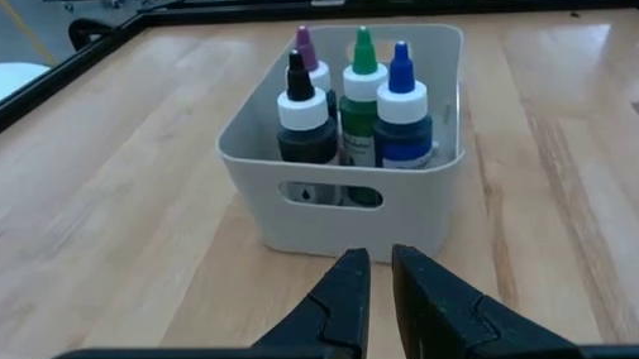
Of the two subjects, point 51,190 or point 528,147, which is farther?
point 51,190

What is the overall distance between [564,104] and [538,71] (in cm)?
7.1

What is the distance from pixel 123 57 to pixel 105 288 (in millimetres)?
429

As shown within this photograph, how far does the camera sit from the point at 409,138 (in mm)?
215

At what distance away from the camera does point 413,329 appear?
8.5 centimetres

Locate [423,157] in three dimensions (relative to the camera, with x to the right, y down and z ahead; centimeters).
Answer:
(5.7, -1.2, 22.2)

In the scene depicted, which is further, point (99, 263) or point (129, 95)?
point (129, 95)

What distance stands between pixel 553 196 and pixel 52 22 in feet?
13.299

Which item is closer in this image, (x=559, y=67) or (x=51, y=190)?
(x=51, y=190)

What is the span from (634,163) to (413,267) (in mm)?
295

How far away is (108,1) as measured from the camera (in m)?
3.687

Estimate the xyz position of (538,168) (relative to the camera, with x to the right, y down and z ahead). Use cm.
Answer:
(16.5, -0.8, 30.0)

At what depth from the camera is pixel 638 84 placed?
1.229 feet

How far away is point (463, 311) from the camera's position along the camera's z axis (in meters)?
0.067

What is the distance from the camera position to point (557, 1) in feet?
1.763

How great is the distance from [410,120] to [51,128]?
1.349 feet

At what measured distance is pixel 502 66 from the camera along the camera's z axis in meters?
0.435

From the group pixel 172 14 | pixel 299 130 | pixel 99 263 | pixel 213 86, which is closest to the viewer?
pixel 299 130

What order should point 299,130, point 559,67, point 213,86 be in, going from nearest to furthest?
point 299,130 < point 559,67 < point 213,86

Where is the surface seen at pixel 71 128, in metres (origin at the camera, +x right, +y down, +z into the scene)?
(-0.262, -0.054, 0.444)

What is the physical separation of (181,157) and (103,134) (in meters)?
0.110

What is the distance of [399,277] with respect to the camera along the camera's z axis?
94mm

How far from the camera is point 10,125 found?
466 mm
